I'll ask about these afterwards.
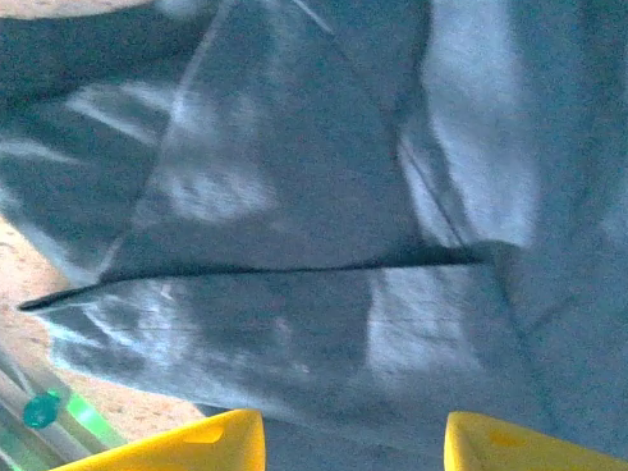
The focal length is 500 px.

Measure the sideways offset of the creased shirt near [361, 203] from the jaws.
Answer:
Right 2 millimeters.
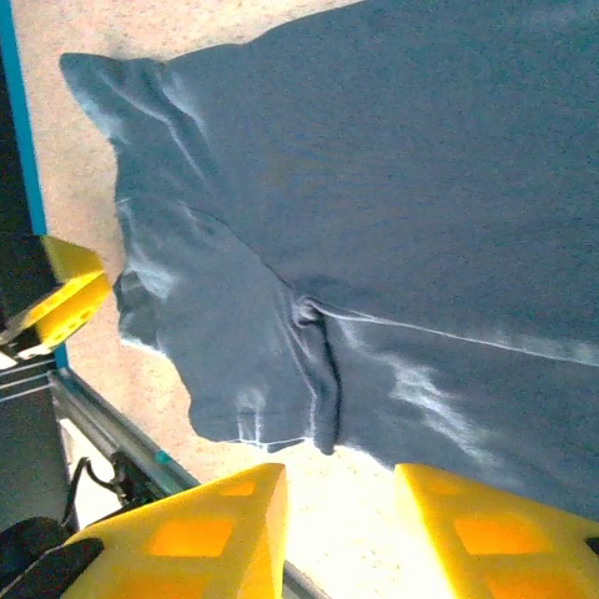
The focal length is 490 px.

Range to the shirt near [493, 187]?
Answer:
180 millimeters.
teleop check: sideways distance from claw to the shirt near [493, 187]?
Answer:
Right 58 millimeters.
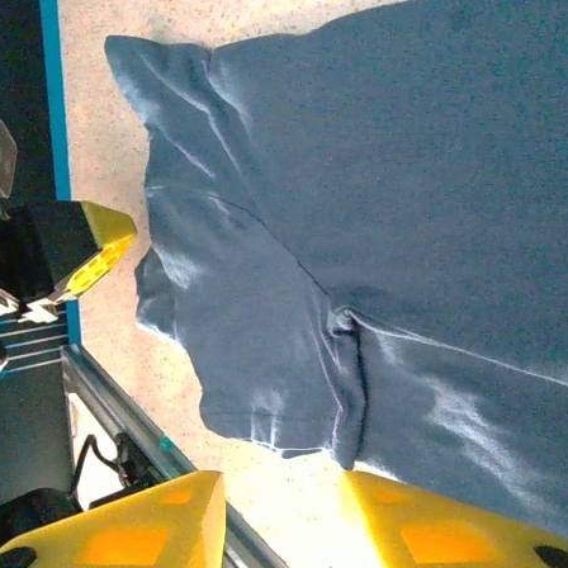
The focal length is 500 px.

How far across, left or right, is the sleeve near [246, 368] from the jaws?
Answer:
Left 20 millimeters.
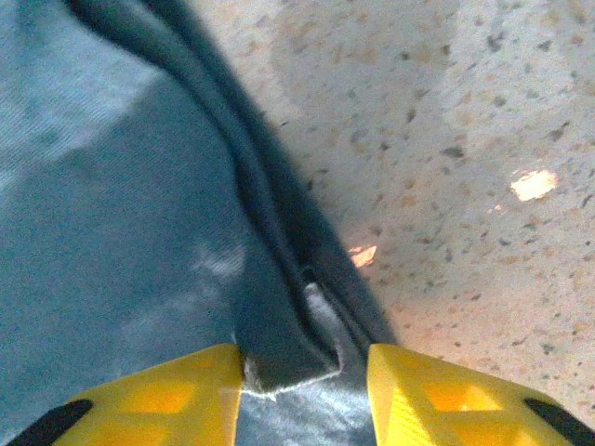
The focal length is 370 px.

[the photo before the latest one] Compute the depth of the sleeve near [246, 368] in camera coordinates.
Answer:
337 millimeters.
